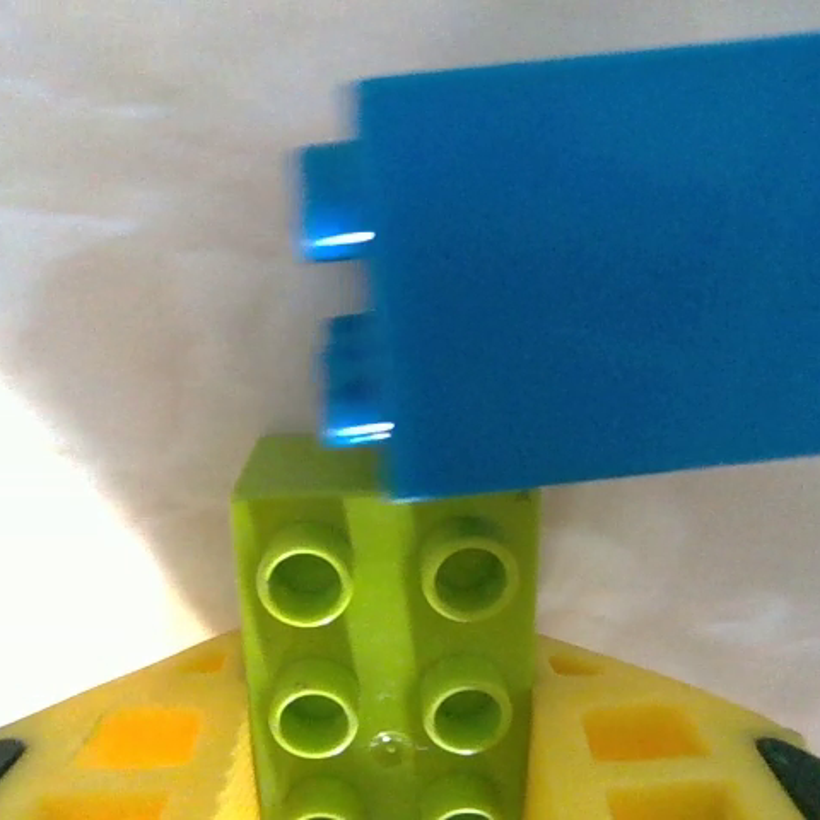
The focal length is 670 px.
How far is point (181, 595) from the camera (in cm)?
9.2
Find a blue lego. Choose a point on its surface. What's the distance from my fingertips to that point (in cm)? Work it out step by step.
Where the fingertips would meet: at (375, 671), depth ≈ 9.3 cm
Blue lego: at (607, 246), depth ≈ 5.0 cm
Forward = object depth - fingertip depth = 5.0 - 9.3 = -4.3 cm
Right of the fingertips ≈ 1.7 cm
Down from the fingertips ≈ -4.8 cm
Total distance = √(forward² + right² + down²) = √((-4.3)² + 1.7² + (-4.8)²) = 6.7 cm
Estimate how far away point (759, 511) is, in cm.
9.1
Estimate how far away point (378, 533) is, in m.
0.068
